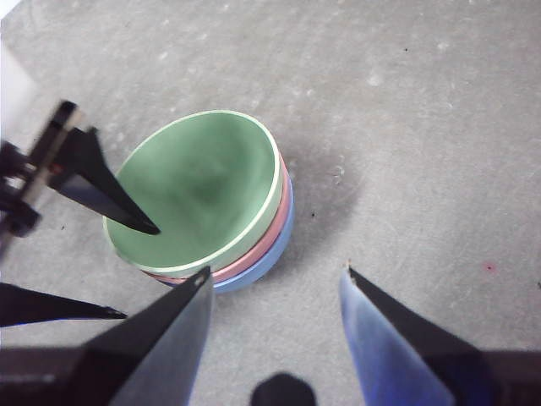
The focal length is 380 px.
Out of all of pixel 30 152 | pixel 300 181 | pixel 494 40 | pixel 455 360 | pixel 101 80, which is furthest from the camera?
pixel 101 80

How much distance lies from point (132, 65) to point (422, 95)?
1.388 feet

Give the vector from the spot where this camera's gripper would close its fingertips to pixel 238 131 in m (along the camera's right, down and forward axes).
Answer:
(-0.033, -0.086, 0.189)

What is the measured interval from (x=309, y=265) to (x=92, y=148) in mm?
208

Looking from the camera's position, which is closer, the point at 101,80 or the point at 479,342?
the point at 479,342

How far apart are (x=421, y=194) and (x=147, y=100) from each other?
1.265 ft

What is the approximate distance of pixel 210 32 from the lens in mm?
576

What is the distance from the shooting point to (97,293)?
1.310 ft

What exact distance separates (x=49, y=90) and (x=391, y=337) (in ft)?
2.224

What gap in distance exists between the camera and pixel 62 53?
2.131 ft

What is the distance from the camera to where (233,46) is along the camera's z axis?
54.6cm

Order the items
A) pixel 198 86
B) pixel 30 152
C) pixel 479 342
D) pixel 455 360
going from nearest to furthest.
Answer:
pixel 455 360 < pixel 30 152 < pixel 479 342 < pixel 198 86

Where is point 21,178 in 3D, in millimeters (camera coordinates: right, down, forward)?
(-160, -15, 240)

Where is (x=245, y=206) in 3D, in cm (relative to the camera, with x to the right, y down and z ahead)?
(-3.1, 0.5, 36.9)

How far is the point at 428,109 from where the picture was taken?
0.408m

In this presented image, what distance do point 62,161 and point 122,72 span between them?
0.391 metres

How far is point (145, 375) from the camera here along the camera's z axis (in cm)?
7.7

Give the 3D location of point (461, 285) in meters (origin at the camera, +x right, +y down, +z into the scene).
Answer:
(0.151, 0.069, 0.316)

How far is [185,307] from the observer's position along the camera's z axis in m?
0.097

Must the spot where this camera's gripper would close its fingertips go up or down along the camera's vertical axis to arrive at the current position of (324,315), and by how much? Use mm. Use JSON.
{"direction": "down", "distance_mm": 74}

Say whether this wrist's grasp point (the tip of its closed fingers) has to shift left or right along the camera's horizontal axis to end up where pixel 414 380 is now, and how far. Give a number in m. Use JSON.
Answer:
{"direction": "right", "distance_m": 0.028}

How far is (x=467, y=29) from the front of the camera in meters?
0.450

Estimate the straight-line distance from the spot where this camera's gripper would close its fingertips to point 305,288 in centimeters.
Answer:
22.3

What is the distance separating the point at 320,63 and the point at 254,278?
310 mm

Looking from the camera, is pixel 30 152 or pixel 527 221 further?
pixel 527 221

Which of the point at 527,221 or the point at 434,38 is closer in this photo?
the point at 527,221

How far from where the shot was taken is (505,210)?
336mm
